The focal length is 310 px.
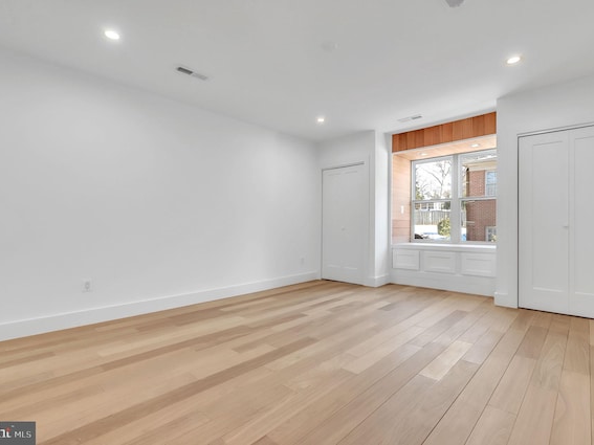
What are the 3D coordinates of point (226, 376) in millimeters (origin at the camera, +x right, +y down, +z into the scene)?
(-481, 1055, 2094)

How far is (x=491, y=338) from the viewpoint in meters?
2.78

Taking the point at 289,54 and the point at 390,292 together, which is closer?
the point at 289,54

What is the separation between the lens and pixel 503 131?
387 cm

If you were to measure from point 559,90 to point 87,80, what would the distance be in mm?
5256

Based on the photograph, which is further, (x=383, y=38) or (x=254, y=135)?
(x=254, y=135)

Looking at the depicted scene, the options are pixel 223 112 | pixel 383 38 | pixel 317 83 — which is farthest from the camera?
pixel 223 112

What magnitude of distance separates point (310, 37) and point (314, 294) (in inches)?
131

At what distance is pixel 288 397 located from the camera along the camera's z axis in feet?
6.01

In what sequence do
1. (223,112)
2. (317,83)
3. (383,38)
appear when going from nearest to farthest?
(383,38) → (317,83) → (223,112)

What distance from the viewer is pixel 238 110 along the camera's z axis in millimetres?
4285

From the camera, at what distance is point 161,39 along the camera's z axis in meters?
2.66

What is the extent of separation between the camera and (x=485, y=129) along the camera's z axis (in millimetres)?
4380

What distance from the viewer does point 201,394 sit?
187 cm

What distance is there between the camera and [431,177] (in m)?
5.66

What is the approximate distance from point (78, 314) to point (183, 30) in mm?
2900

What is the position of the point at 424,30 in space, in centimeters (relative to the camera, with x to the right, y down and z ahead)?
(106, -159, 253)

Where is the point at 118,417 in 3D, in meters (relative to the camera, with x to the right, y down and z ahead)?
(-0.95, 1.04, 1.64)

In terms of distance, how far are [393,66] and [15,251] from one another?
4028 mm

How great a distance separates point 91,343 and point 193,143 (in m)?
2.60

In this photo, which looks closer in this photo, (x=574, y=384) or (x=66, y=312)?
(x=574, y=384)

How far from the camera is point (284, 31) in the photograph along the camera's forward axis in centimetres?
256

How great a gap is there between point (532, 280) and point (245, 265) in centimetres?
379
